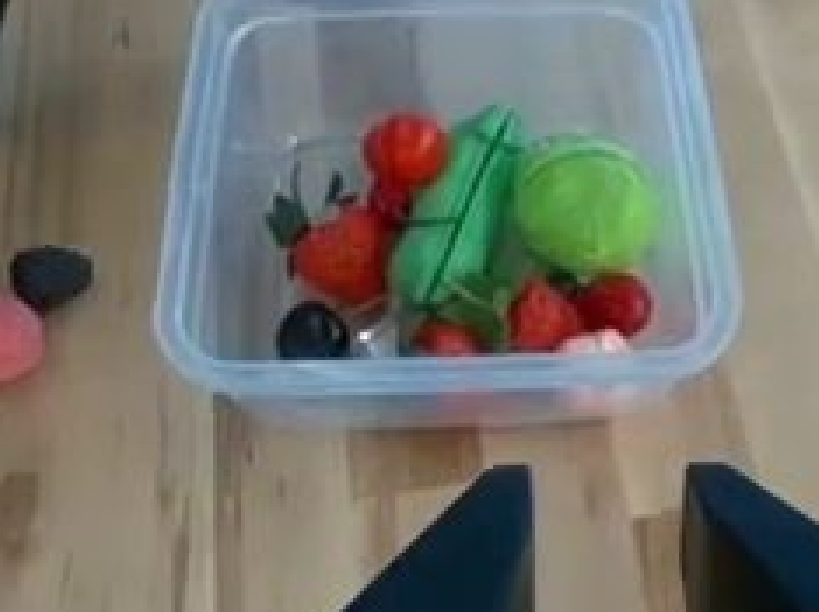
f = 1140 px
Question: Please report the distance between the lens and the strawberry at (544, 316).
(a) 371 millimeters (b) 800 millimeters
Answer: (a)

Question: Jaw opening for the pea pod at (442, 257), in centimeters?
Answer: 3.0 centimeters

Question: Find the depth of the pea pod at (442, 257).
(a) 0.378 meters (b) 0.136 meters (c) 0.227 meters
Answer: (a)

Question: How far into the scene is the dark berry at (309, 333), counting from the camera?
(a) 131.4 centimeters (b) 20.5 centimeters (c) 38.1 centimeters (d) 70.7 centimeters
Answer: (c)

